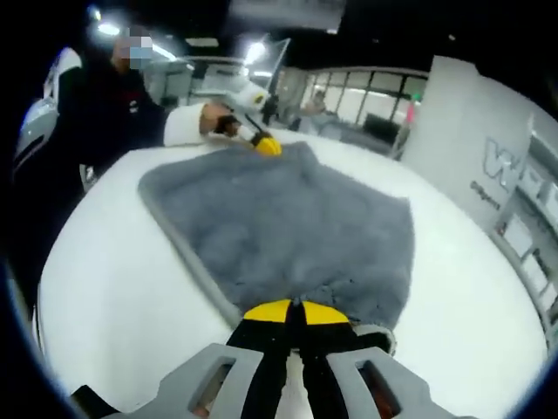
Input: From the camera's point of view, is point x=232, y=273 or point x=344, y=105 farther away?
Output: point x=344, y=105
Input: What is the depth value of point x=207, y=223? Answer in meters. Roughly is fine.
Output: approximately 0.16 m
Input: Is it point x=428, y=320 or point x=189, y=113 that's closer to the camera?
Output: point x=428, y=320
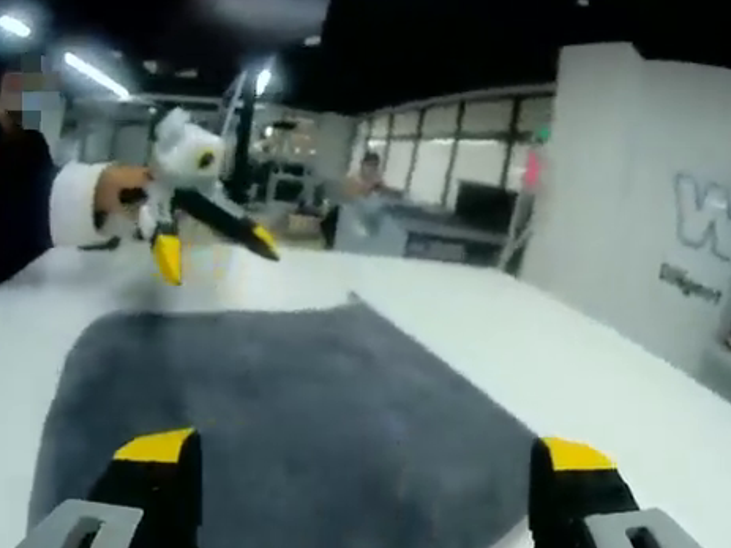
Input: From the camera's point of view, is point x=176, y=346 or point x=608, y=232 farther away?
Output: point x=608, y=232
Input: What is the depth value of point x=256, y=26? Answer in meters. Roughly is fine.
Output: approximately 0.54 m
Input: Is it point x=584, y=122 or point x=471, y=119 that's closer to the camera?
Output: point x=584, y=122
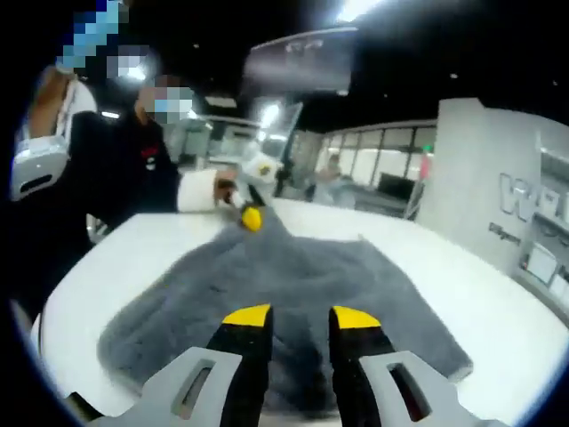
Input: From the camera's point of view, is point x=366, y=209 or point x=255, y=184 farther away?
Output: point x=366, y=209
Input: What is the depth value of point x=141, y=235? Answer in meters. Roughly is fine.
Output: approximately 0.25 m
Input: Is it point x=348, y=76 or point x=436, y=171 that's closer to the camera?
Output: point x=348, y=76
